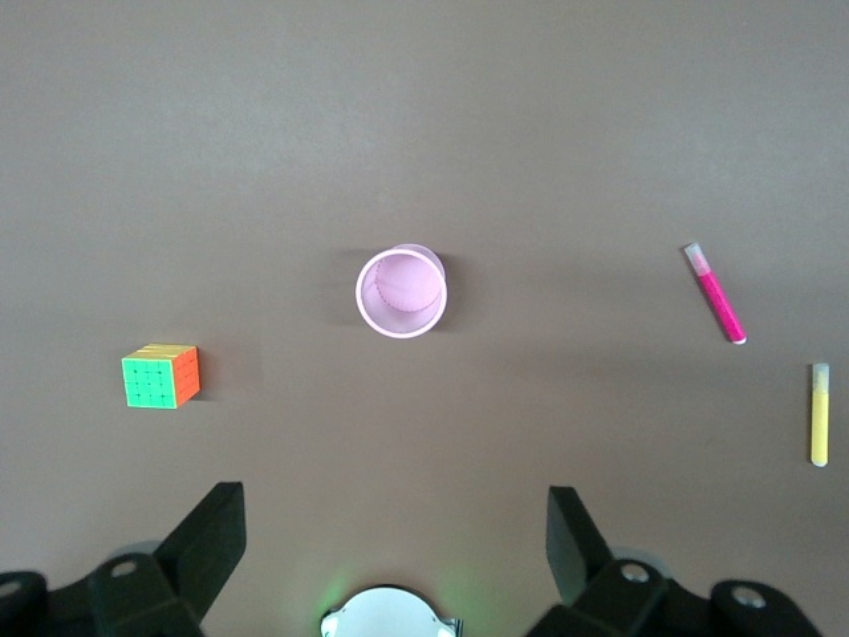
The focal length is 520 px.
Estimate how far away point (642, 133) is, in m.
0.552
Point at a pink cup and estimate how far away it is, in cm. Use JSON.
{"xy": [402, 291], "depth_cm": 60.2}
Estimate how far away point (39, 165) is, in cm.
59.4
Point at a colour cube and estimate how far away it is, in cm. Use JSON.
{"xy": [161, 372], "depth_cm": 58.6}
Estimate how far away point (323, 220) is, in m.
0.593
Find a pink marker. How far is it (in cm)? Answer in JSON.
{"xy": [732, 325], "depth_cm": 58.6}
